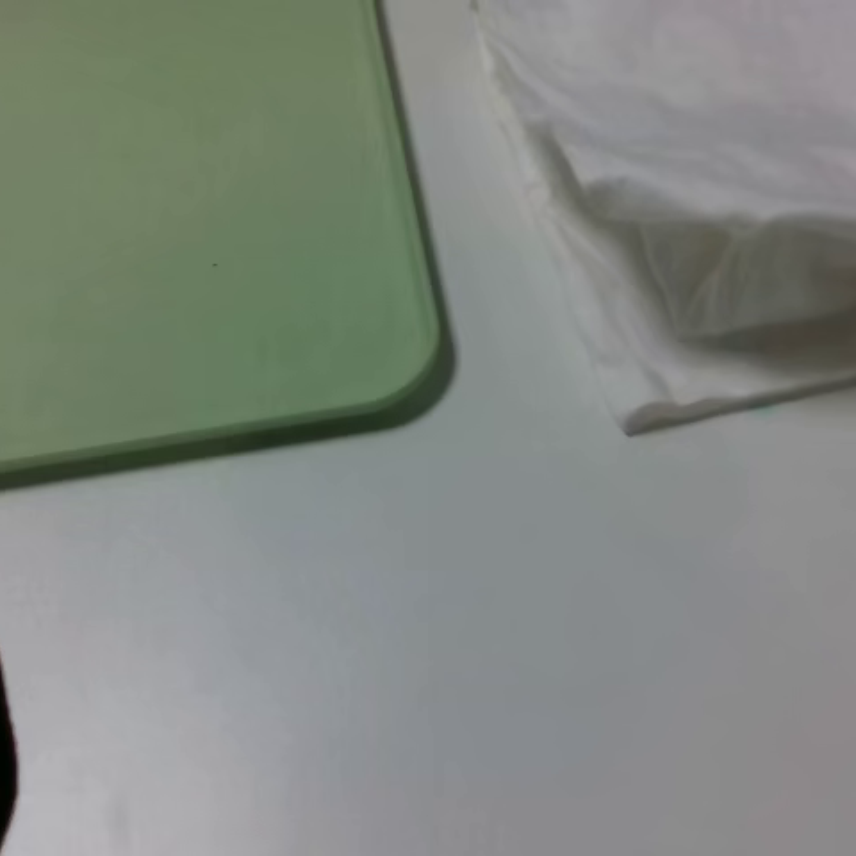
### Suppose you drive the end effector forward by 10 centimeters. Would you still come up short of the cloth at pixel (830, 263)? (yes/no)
yes

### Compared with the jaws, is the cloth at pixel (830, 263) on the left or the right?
right

